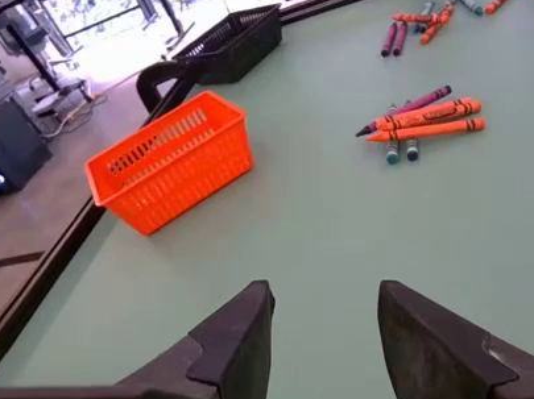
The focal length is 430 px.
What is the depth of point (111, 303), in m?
0.36
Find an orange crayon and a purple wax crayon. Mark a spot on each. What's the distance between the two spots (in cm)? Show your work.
Orange crayon: at (441, 112), depth ~ 35.9 cm
Purple wax crayon: at (393, 26), depth ~ 52.6 cm
Offset across the image ~ 15.2 cm
Depth offset = 52.6 - 35.9 = 16.7 cm
Distance = sqrt(offset across the image**2 + depth offset**2) = sqrt(15.2**2 + 16.7**2) = 22.6 cm
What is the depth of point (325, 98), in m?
0.48
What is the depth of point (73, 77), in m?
3.30
